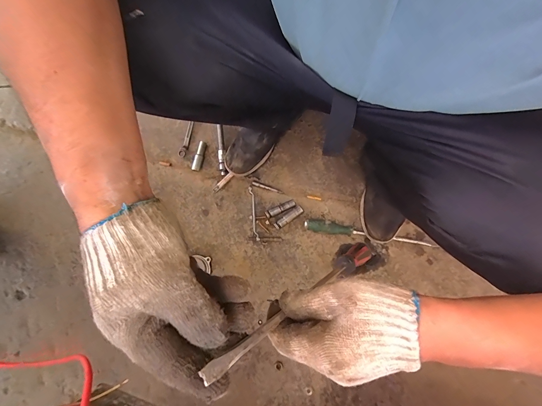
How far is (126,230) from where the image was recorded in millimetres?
179

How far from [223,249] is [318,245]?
229mm

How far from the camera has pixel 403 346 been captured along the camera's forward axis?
7.70 inches

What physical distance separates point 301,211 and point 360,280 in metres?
0.421

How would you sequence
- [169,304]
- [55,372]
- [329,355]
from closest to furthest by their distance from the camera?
1. [169,304]
2. [329,355]
3. [55,372]

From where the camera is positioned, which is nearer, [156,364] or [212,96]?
[156,364]

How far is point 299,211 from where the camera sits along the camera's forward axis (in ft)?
2.112

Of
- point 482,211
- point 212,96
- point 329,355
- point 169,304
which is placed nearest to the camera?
point 169,304

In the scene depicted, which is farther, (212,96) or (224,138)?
(224,138)

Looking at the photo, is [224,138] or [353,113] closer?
[353,113]

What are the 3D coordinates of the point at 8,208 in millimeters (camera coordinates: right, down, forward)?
(-686, 15, 690)

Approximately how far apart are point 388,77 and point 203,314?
10.92 inches

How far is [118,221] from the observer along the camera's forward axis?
0.180m

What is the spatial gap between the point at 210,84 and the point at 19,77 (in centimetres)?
18.3

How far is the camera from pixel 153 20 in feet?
0.860

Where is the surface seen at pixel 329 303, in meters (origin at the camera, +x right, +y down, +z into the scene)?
(0.050, 0.085, 0.224)

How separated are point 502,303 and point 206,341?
21.8 centimetres

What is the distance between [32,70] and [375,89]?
0.993ft

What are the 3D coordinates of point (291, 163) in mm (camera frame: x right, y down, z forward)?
(51, -99, 665)

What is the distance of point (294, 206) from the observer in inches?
25.65

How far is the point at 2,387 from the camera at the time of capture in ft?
1.899

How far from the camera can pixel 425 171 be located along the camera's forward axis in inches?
11.84

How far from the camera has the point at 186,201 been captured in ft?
2.210
